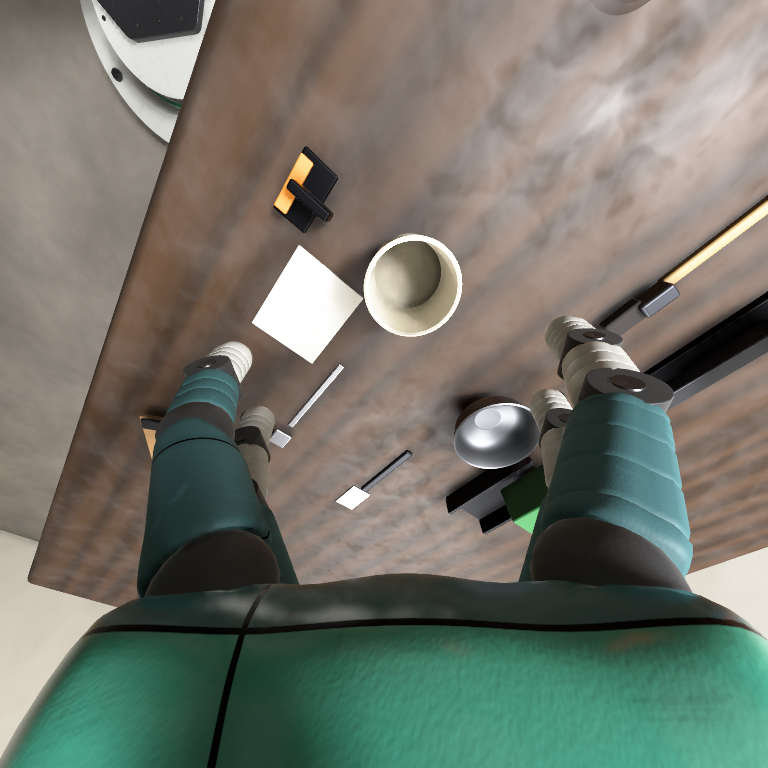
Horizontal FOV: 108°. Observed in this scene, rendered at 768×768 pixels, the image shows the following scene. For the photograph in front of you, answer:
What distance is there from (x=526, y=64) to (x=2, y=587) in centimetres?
329.7

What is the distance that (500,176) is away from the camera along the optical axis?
8.33 inches

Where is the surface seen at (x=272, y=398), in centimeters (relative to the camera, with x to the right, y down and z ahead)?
(-12.9, 1.7, 32.2)

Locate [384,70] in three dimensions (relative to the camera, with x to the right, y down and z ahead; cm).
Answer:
(0.0, -20.7, 18.3)

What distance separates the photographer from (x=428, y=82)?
18.6cm

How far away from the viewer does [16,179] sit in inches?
34.48

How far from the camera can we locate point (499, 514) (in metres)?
0.402

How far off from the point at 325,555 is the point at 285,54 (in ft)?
2.004

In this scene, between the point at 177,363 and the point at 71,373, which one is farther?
the point at 71,373

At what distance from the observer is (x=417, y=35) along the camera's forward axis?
0.175 meters

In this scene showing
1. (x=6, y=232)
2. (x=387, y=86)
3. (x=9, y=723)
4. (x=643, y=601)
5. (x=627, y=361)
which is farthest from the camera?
(x=9, y=723)

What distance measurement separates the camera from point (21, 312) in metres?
1.100

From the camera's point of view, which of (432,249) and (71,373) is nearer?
(432,249)

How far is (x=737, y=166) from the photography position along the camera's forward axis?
0.206 metres

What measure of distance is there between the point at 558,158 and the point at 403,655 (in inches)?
11.50

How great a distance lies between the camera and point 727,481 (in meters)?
0.381

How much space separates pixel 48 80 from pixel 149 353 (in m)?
1.140

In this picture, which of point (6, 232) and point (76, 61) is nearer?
point (76, 61)

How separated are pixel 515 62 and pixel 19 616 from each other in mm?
3249

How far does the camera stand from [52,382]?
4.164 feet

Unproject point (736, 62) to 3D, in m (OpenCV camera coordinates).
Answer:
(0.227, -0.207, 0.179)

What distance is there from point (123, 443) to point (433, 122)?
48.7 cm

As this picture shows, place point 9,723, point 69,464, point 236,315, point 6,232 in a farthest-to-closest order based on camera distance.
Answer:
point 9,723, point 6,232, point 69,464, point 236,315
